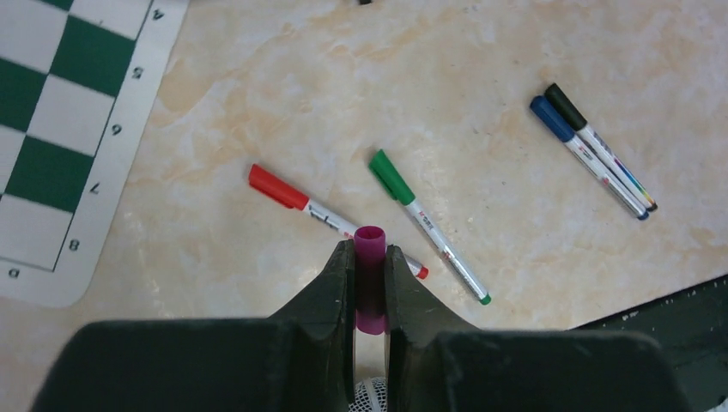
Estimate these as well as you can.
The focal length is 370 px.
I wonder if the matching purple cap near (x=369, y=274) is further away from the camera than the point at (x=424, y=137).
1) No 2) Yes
1
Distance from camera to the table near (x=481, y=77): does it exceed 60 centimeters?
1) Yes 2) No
2
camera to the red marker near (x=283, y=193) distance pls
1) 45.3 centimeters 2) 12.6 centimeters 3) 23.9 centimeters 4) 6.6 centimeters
3
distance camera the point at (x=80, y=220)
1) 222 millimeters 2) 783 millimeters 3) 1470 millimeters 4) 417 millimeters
1
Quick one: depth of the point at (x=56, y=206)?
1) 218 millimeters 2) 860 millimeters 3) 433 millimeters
1
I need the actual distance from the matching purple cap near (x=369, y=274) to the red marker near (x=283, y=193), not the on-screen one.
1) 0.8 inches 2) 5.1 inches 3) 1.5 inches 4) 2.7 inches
2
